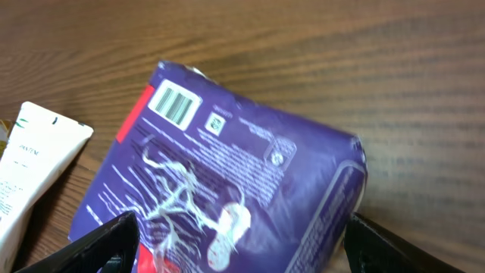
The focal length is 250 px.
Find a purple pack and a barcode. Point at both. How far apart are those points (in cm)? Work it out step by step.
Purple pack: at (236, 177), depth: about 10.5 cm
Barcode: at (174, 103), depth: about 13.2 cm
Difference in the image plane: about 4.8 cm
Depth difference = 13.2 - 10.5 = 2.7 cm
Straight-line distance = sqrt(difference in the image plane^2 + depth difference^2) = sqrt(4.8^2 + 2.7^2) = 5.5 cm
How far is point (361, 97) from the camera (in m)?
0.147
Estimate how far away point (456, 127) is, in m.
0.123
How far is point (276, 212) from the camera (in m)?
0.095
